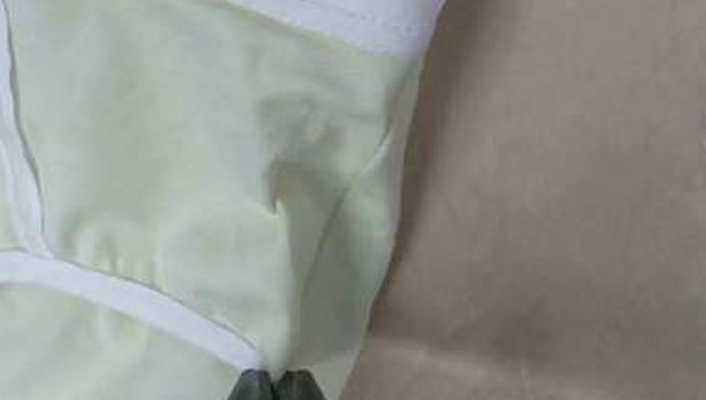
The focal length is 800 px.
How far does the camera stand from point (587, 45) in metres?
0.124

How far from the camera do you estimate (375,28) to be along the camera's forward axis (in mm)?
128

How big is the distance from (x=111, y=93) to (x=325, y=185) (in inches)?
1.72

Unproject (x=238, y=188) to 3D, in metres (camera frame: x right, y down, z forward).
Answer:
(-0.021, -0.002, 0.148)

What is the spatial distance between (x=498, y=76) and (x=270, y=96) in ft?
0.123

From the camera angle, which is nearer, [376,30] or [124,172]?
[376,30]

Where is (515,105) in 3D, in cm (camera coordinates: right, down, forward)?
(2.5, -1.4, 13.1)

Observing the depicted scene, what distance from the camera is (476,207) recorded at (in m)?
0.141

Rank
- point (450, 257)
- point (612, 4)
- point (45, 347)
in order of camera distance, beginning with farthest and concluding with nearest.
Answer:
point (45, 347), point (450, 257), point (612, 4)

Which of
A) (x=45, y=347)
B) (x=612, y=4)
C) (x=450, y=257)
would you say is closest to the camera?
(x=612, y=4)

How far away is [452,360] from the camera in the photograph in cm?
15.6

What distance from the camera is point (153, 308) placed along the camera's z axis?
16.7cm

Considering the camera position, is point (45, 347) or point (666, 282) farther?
point (45, 347)

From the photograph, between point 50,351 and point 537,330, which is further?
point 50,351

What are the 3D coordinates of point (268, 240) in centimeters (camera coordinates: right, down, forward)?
(-1.6, 0.8, 14.9)

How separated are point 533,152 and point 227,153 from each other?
53 millimetres

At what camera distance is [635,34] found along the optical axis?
0.400 ft

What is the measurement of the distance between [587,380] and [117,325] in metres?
0.100

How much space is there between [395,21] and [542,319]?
60 millimetres

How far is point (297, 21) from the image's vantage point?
5.16 inches

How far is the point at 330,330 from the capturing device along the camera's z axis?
15.7 centimetres

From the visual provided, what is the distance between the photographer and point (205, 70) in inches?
5.55
